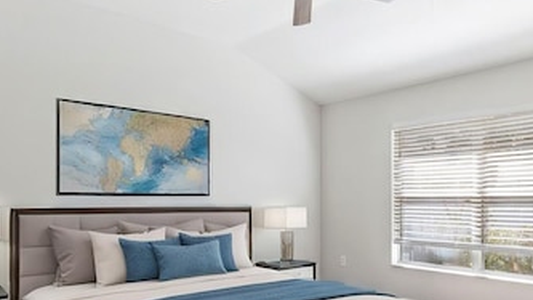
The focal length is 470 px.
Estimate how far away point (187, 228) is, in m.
4.238
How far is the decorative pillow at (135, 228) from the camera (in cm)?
387.1
